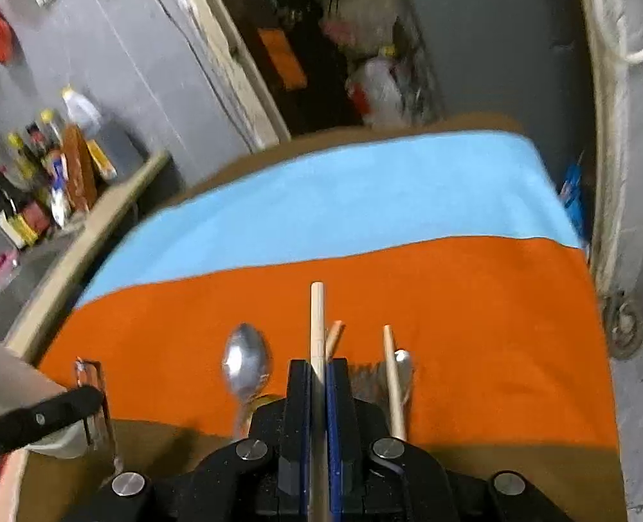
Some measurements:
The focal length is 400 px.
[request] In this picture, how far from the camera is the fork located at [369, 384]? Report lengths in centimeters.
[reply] 22.3 centimeters from the camera.
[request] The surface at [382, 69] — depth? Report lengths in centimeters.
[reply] Looks like 149.6 centimeters.
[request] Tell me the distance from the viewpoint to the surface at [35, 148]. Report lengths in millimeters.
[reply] Maybe 810 millimeters.
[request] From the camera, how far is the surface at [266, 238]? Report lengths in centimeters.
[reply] The depth is 36.2 centimeters.
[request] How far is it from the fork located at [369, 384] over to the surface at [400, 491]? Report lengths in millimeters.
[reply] 159 millimeters or so.
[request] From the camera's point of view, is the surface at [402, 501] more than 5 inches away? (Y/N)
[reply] N.
